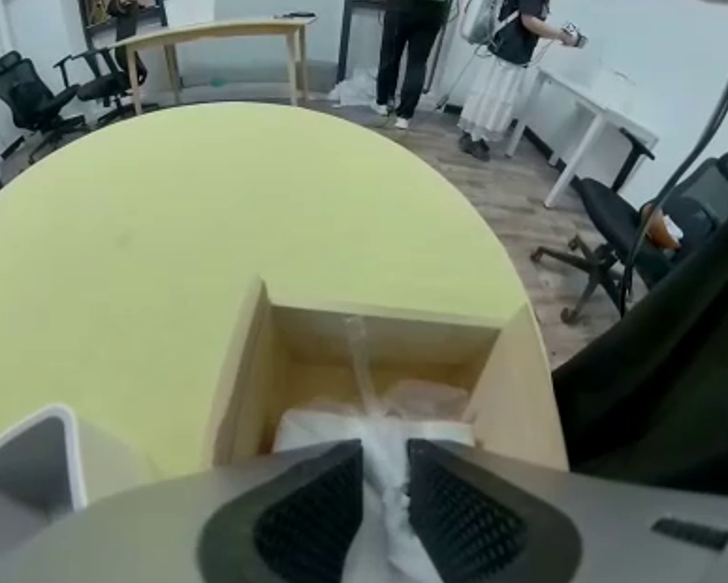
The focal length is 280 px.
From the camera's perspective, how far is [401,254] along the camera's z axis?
24.3 centimetres

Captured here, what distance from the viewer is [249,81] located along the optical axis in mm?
2226

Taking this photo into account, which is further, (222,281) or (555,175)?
(555,175)

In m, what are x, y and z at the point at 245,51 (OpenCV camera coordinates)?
(-1.091, -2.165, 2.016)

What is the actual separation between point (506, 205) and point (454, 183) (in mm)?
356

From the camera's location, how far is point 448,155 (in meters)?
1.875

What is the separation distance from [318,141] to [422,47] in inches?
83.46

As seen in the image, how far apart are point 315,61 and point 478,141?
165.1 centimetres

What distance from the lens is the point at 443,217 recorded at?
281 mm

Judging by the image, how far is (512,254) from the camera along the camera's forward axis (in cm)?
131.7

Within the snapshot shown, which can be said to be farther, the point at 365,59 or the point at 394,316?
the point at 365,59

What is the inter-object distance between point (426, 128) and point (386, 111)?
1.223ft

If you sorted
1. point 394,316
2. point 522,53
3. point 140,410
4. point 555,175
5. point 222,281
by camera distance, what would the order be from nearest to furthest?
point 394,316
point 140,410
point 222,281
point 522,53
point 555,175

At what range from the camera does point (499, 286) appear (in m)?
0.231

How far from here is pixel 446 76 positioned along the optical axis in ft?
7.427

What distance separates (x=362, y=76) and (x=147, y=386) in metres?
2.749

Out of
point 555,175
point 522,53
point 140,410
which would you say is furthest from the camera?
point 555,175

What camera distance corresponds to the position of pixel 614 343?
19.1 cm

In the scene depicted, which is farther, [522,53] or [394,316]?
[522,53]

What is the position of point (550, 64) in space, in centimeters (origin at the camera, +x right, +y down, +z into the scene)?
(161.2, -204.2, 180.9)

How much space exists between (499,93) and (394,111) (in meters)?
0.902

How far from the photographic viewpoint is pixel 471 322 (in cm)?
11.9

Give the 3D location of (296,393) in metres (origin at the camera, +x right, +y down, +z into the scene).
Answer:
(-0.040, 0.060, 0.157)
